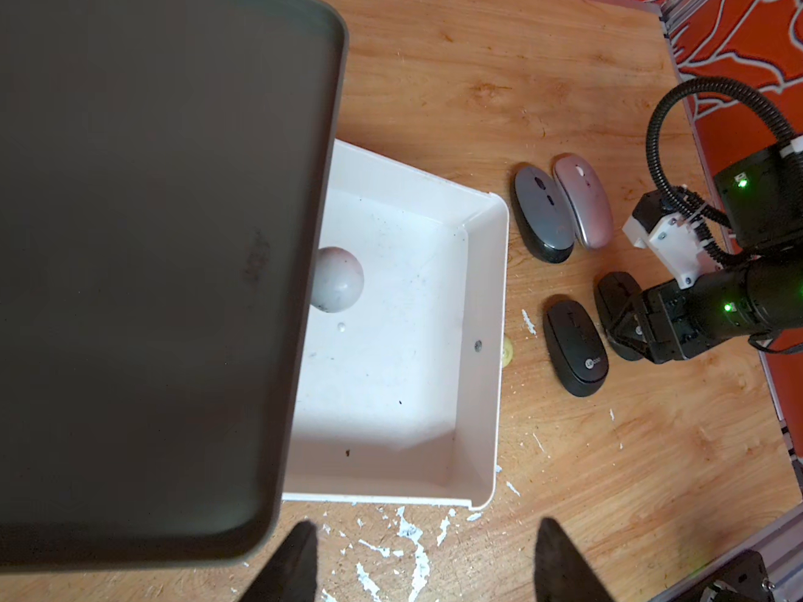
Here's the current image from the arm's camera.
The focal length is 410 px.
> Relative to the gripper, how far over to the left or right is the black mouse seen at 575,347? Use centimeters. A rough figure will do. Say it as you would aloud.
Sixteen centimetres right.
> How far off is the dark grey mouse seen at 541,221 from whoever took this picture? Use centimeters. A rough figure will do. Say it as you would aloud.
Forty-five centimetres.
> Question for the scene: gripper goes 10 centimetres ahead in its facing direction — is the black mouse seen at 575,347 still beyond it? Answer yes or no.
Yes.
